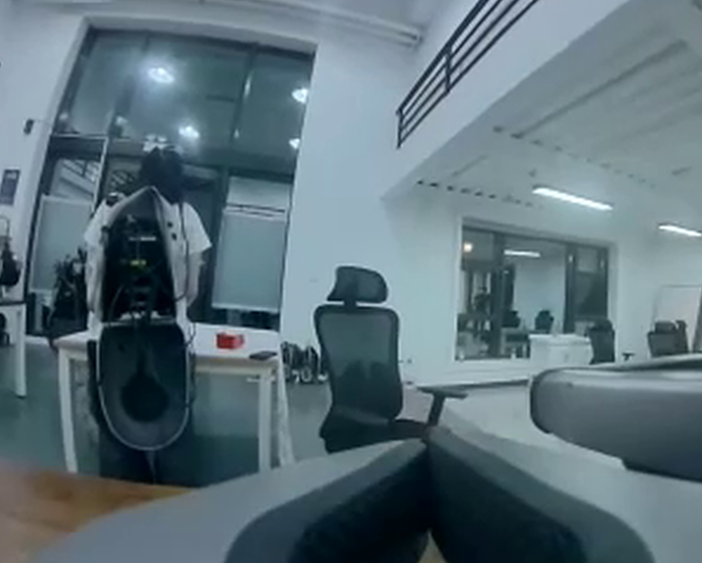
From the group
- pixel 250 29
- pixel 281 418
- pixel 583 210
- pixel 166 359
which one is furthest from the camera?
pixel 583 210

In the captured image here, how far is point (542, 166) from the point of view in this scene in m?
3.106

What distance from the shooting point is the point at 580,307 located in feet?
17.223

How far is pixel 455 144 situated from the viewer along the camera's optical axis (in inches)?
111.65

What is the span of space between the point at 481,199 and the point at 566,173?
151.4 centimetres

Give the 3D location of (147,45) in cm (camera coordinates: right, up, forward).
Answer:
(-270.2, 290.7, 381.7)

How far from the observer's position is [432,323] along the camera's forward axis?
4.512m

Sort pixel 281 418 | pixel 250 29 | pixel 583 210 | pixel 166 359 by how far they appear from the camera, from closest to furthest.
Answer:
1. pixel 166 359
2. pixel 281 418
3. pixel 250 29
4. pixel 583 210

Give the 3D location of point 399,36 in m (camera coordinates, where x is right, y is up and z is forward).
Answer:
(0.531, 3.229, 4.055)

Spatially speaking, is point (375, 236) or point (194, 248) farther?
point (375, 236)

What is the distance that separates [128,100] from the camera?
3.815 meters

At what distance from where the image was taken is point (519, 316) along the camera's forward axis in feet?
16.909

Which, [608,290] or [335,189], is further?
[608,290]

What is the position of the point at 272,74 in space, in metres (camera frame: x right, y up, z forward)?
(-1.091, 2.640, 4.202)

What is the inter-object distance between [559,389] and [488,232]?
5.274 metres

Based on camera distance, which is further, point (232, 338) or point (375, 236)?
point (375, 236)

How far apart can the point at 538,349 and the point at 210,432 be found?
14.343 ft

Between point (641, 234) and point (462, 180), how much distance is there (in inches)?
162.90

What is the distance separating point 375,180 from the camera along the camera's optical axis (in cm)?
427.6

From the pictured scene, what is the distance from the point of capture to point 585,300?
5.262m

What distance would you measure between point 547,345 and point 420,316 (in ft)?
6.334

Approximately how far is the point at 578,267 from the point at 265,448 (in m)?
5.749

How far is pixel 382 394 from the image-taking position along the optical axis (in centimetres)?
159.0
